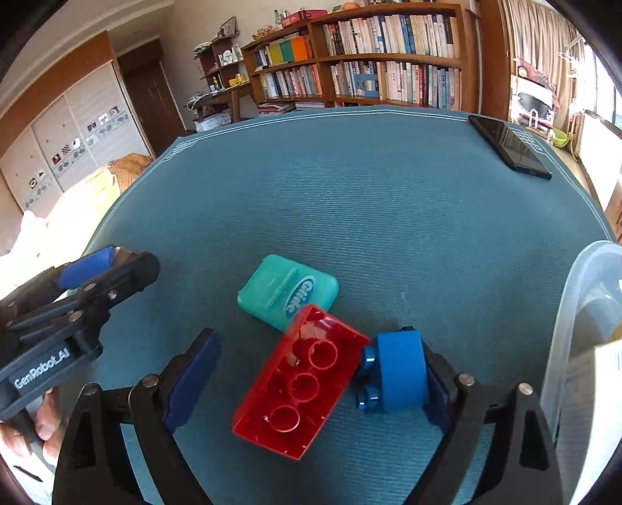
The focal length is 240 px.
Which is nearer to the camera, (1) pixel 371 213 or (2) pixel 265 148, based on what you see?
(1) pixel 371 213

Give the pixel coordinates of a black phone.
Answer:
(509, 146)

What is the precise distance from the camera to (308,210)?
188 millimetres

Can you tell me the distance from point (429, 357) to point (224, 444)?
0.356 ft

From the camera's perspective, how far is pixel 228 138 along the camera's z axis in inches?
14.37

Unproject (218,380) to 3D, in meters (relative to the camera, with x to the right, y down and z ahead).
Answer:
(-0.049, 0.065, 0.117)

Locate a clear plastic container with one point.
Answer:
[572, 311]

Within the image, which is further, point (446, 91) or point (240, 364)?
point (446, 91)

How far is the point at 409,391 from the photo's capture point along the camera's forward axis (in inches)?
2.91

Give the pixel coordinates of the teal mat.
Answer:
(350,194)

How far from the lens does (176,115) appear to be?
345.4 centimetres

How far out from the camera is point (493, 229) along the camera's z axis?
0.449ft

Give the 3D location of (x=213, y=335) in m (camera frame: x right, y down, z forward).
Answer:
(-0.042, 0.031, 0.099)

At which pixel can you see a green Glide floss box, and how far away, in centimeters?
(288, 291), 12.7 centimeters

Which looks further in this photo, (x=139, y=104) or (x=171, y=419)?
(x=139, y=104)

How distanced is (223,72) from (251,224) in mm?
2451

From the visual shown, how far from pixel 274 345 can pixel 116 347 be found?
0.470 feet

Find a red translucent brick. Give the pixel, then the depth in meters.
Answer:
[299, 381], 0.088 meters

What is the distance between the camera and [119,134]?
2.083m

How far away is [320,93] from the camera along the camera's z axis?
117.8 cm

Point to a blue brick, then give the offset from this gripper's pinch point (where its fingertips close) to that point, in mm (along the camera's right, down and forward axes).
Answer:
(397, 373), offset (33, 4, -51)

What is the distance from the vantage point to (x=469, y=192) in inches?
6.52

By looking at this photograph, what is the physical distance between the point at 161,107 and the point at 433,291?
5.227 m
